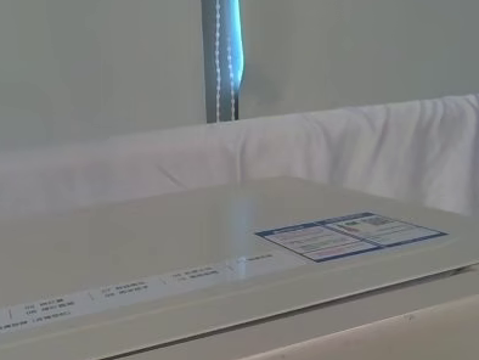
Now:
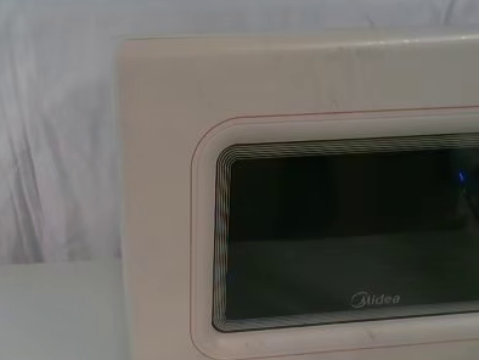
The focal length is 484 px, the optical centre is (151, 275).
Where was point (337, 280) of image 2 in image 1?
out of view
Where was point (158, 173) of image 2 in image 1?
out of view
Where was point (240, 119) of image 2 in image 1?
out of view
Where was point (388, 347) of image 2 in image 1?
out of view
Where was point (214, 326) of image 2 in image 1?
out of view
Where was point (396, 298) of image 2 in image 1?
out of view
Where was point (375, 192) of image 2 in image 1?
out of view
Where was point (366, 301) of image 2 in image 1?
out of view
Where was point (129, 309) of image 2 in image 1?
out of view
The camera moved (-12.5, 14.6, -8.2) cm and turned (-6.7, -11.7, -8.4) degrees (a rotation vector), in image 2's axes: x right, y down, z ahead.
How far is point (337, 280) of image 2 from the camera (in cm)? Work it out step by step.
In image 1: out of view, so can't triangulate
Depth by eye ≈ 31.9 cm
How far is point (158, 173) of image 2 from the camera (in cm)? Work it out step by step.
In image 1: out of view, so can't triangulate
Depth by eye ≈ 26.5 cm
